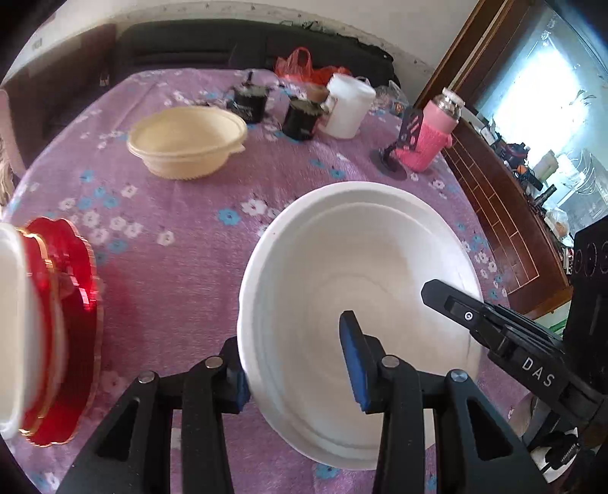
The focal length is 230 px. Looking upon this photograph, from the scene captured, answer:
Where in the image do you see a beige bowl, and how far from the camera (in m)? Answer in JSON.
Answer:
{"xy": [185, 140], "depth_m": 0.265}

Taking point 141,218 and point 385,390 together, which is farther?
point 141,218

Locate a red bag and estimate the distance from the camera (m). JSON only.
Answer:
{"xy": [304, 65], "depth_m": 0.784}

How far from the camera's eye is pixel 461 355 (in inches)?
4.91

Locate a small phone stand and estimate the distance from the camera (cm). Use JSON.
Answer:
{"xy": [410, 129], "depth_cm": 33.2}

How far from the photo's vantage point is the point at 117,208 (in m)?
0.195

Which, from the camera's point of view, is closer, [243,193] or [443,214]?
[243,193]

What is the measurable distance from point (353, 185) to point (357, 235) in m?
0.035

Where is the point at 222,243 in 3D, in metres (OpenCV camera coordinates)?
(-0.079, -0.012, 0.219)

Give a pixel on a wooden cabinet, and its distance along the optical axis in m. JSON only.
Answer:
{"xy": [502, 235], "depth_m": 0.718}

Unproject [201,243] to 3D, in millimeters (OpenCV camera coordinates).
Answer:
(-99, -12, 211)

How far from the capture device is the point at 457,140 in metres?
0.934

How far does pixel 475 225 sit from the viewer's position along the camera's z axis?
0.381 metres

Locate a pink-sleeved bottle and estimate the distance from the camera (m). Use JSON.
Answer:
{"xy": [428, 133], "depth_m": 0.343}

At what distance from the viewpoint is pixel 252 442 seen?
0.450 ft

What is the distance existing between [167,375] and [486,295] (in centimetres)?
45.4

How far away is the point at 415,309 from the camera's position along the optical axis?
0.159 metres

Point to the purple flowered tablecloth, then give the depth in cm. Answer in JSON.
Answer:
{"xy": [182, 273], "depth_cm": 19.1}

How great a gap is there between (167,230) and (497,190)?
113.7 cm

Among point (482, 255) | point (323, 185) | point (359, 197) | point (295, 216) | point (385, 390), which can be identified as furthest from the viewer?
point (482, 255)

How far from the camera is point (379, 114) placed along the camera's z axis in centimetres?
53.3

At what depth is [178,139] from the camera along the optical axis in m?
0.260

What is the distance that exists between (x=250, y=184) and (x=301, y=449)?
262 millimetres
